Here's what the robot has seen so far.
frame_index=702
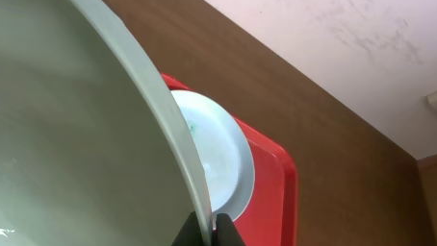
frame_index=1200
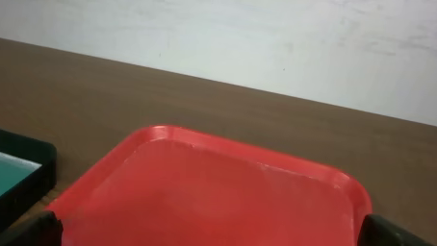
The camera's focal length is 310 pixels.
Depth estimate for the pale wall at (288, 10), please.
559 mm
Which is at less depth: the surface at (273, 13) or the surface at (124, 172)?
the surface at (124, 172)
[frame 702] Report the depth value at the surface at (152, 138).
92 mm
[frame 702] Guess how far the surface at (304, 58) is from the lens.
677 mm
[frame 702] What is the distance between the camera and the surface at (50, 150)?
114 mm
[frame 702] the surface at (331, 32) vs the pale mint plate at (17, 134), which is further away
the surface at (331, 32)
